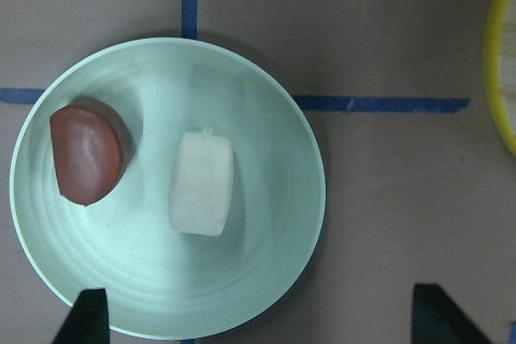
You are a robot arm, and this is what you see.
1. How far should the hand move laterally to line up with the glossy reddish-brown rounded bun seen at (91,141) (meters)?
For the glossy reddish-brown rounded bun seen at (91,141): 0.088 m left.
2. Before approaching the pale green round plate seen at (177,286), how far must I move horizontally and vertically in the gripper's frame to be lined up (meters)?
In gripper coordinates, pointing the fingers straight at the pale green round plate seen at (177,286) calls for a shift of 0.042 m left and 0.079 m down.
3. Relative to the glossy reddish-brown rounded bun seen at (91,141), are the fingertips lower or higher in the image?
In the image, the fingertips appear lower than the glossy reddish-brown rounded bun seen at (91,141).
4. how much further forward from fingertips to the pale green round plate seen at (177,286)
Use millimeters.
181 mm or so.
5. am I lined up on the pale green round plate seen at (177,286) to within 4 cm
no
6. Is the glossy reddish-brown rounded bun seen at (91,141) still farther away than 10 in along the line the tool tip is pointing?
no
